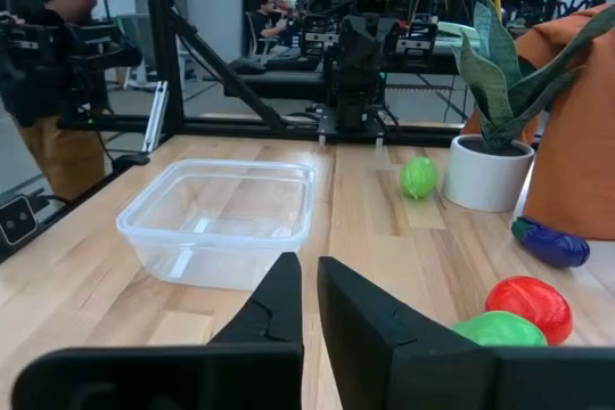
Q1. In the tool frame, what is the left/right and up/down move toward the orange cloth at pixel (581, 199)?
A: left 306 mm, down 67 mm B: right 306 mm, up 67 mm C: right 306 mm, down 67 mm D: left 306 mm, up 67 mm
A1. C

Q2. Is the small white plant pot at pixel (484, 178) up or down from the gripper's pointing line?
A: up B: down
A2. B

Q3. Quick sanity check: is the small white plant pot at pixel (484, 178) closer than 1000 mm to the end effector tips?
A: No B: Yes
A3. B

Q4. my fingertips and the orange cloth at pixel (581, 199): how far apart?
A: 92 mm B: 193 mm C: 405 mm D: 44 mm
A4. C

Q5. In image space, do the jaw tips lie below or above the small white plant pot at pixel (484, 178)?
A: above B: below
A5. B

